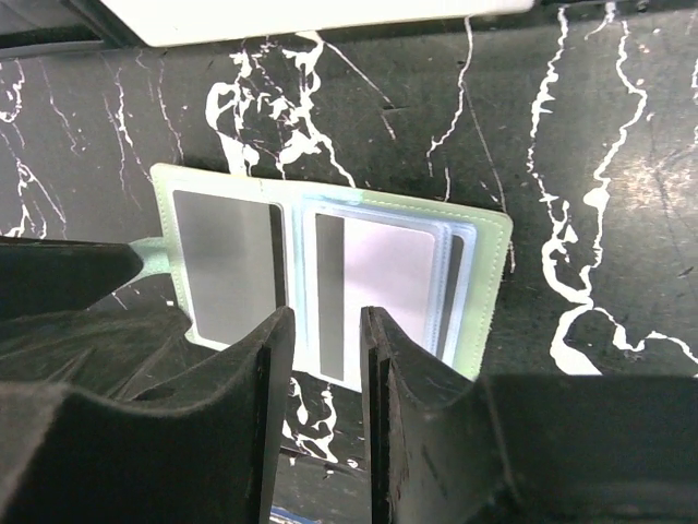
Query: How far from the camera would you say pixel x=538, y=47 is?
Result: about 13.1 centimetres
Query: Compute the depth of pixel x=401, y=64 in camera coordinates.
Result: about 14.7 centimetres
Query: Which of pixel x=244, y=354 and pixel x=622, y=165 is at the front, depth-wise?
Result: pixel x=244, y=354
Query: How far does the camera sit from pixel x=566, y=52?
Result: about 12.9 centimetres
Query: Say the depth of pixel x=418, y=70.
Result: about 14.6 centimetres
